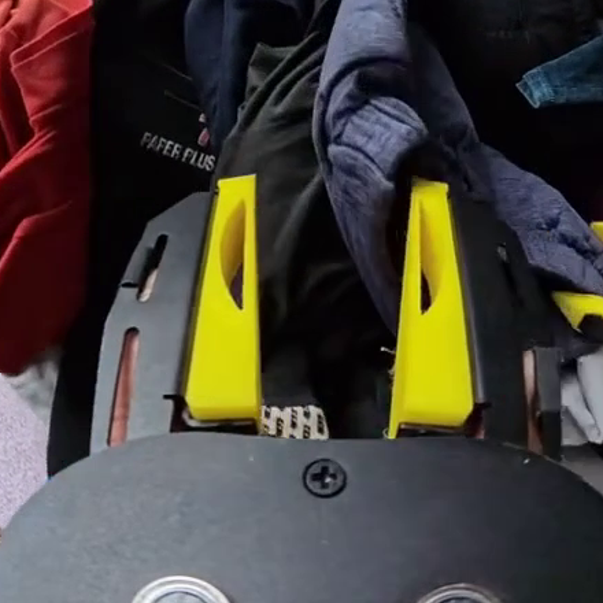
Q: how far away is the surface at (8, 326) from the surface at (233, 41)
A: About 13in.
Q: What is the distance between the surface at (494, 26) and the surface at (56, 282), measured point to point?
A: About 19in.
Q: How far from the surface at (59, 43) is the surface at (33, 400)?
A: About 14in.
